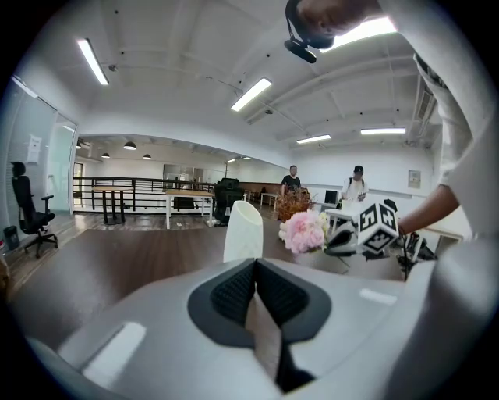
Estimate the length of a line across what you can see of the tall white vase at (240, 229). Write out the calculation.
Actual size ≈ 6.1 cm
Edge pixels: (227, 229), (263, 229)
Size in pixels = 263 − 227 = 36 px
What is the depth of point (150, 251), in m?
0.303
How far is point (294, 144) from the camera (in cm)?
493.9
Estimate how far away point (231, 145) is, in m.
3.617
